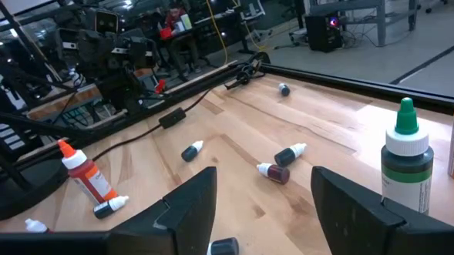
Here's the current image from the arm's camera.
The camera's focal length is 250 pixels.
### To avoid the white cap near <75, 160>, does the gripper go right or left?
Right.

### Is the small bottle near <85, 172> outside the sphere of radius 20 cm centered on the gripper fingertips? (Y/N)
Y.

